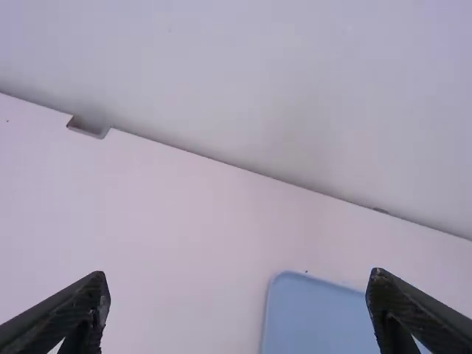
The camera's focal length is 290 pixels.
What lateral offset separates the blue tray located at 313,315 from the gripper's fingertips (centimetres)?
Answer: About 10.8 cm to the right.
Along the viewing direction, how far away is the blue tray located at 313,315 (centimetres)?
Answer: Its depth is about 41.2 cm.
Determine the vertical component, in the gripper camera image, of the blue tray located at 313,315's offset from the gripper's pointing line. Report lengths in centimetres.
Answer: Looks like 28.1 cm down.
